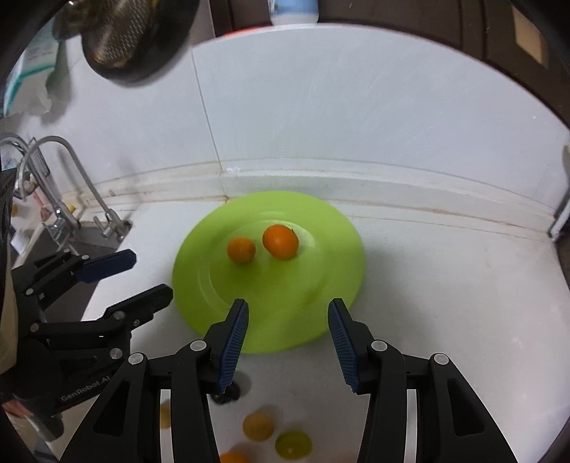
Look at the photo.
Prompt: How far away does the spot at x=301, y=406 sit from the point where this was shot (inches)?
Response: The spot at x=301, y=406 sits about 5.9 in away.

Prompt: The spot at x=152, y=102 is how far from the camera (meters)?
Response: 0.228 m.

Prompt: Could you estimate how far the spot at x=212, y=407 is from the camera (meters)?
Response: 0.151 m from the camera.

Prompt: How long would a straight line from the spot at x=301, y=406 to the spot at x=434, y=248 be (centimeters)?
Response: Approximately 24.2 cm.

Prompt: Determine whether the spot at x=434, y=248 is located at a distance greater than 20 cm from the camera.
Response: Yes

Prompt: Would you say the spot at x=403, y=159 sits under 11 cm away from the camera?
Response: No

